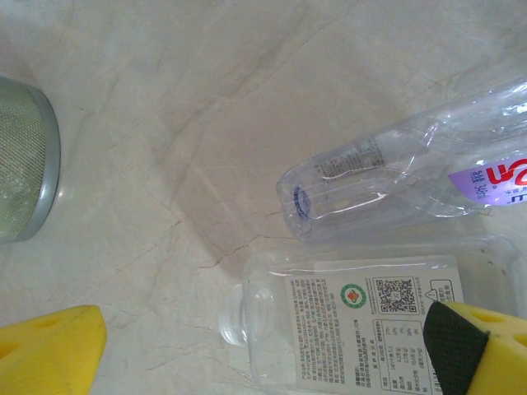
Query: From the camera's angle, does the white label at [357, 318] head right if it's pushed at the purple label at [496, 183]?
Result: yes
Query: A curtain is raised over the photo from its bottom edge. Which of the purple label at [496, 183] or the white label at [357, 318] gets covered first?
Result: the white label
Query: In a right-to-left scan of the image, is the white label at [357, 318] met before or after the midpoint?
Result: before
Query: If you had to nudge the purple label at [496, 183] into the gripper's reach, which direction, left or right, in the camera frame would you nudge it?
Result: left
